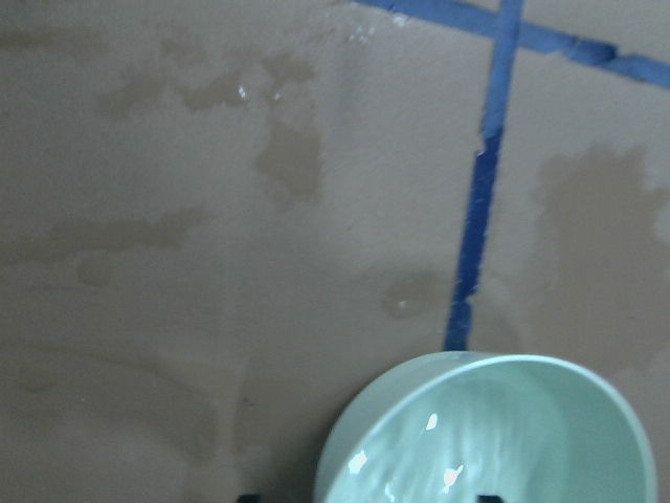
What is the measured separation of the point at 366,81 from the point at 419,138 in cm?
2.8

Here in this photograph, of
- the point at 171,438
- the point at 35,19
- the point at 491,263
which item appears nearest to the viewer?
the point at 35,19

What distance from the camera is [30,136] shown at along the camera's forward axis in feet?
0.473

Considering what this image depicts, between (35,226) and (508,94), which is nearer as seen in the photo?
(35,226)

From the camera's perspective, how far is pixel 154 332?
0.521 ft

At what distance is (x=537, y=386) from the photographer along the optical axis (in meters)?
0.177

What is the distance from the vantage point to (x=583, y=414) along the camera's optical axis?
0.170m

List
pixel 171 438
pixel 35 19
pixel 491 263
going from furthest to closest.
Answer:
1. pixel 491 263
2. pixel 171 438
3. pixel 35 19

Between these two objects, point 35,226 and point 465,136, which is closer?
point 35,226

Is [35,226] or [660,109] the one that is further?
[660,109]

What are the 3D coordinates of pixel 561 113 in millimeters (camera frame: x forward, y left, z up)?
(190, -88, 55)

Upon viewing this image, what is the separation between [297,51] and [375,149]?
1.63 inches

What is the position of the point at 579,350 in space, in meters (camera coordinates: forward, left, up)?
(0.203, -0.102, -0.040)

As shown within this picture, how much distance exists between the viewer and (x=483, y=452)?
7.29 inches

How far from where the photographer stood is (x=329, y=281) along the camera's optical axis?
0.172 meters

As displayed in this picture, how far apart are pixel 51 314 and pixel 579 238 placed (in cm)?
19.4

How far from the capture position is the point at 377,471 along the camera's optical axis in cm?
17.6

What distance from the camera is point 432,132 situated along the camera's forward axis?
0.177 m

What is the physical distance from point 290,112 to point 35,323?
0.342 feet

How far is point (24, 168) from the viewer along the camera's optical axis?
0.475 feet

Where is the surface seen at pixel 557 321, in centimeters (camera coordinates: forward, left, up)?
(19.9, -9.1, -2.7)

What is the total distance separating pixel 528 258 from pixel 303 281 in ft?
0.297

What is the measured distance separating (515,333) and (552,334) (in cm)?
1.7
